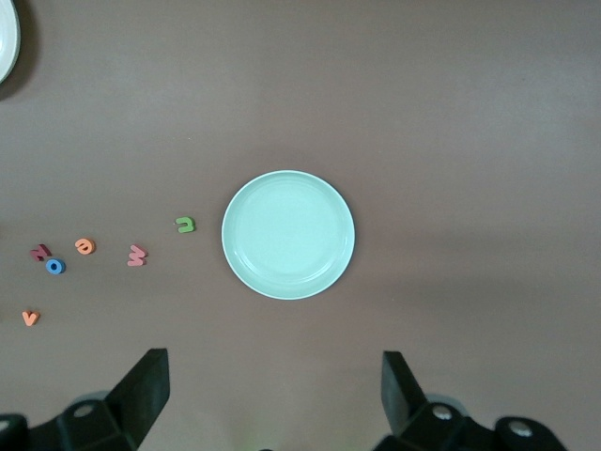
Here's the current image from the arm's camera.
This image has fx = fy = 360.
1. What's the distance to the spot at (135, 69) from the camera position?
20.5 in
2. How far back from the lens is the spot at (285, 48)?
20.1 in
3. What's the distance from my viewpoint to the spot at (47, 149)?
21.6 in
